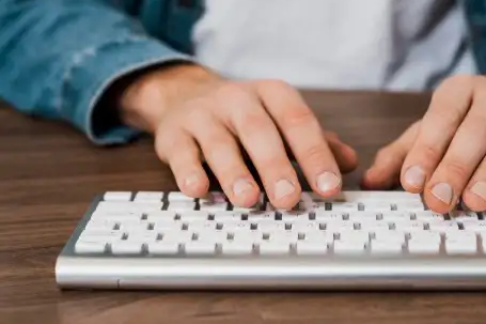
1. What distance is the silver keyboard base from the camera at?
74.9 cm
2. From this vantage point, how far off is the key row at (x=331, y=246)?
76.5 cm
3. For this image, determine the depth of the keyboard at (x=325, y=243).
76.7 cm
